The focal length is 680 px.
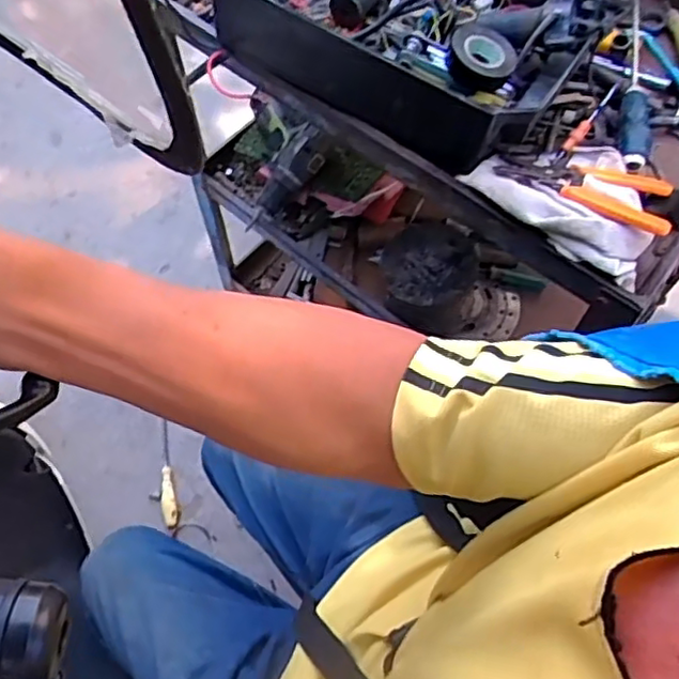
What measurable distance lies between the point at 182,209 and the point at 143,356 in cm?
110.9

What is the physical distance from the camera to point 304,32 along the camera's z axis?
62.0 cm

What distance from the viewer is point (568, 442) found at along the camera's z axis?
322mm

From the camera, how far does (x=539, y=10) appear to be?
636 mm

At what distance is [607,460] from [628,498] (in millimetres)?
21

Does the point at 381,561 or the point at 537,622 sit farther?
the point at 381,561

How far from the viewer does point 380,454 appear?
39.1 cm

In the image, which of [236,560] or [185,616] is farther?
[236,560]

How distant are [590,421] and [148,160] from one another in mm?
1280

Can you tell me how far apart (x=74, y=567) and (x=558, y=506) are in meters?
0.696

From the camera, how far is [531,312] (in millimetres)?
957

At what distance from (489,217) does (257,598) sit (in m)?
0.473

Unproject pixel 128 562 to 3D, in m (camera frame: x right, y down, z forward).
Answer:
(-0.232, 0.246, 0.740)

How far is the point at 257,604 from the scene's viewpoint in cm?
71.8

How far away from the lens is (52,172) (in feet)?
4.882

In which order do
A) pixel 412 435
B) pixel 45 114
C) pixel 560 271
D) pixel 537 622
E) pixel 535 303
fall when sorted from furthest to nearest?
pixel 45 114
pixel 535 303
pixel 560 271
pixel 412 435
pixel 537 622

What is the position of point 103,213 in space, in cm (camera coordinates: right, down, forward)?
(-49.8, -26.6, 142.9)

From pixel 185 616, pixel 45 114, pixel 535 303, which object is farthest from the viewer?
pixel 45 114

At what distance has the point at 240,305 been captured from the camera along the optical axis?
1.144 feet

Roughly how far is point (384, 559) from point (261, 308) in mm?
362

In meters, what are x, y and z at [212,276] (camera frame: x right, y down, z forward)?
(-0.257, -0.127, 1.373)

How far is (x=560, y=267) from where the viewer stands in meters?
0.608

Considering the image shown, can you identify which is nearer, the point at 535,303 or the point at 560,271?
the point at 560,271
